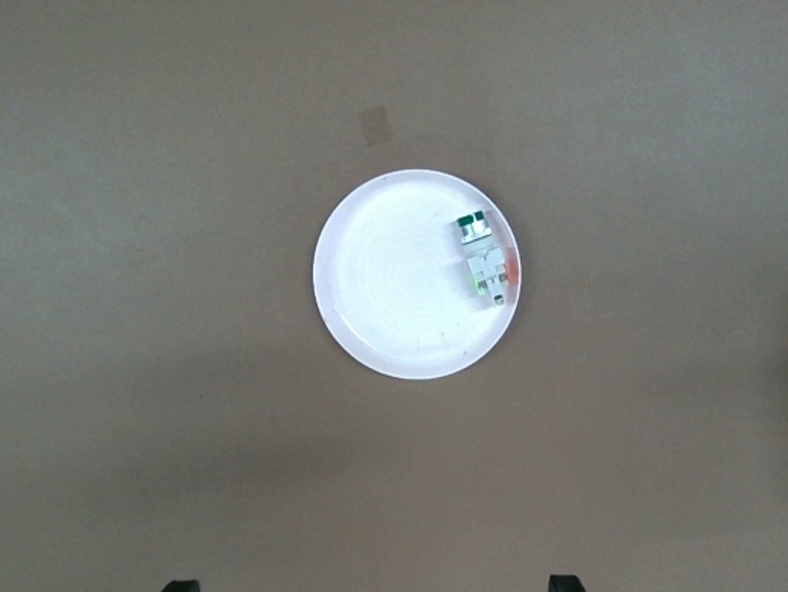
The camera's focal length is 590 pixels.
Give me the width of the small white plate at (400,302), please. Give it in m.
about 0.185 m
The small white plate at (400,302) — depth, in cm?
about 54.1 cm
